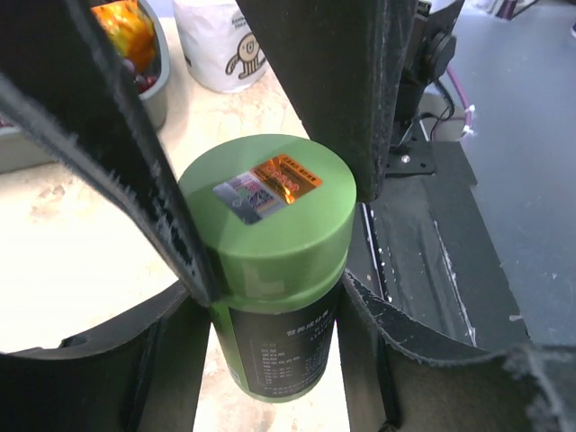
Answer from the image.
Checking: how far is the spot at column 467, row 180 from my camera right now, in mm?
The spot at column 467, row 180 has a depth from the camera of 378 mm.

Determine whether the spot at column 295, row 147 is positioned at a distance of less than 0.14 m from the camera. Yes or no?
yes

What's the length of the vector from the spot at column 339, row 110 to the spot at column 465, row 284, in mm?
The distance of the spot at column 339, row 110 from the spot at column 465, row 284 is about 272 mm.

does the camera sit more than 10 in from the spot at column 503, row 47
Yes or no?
yes

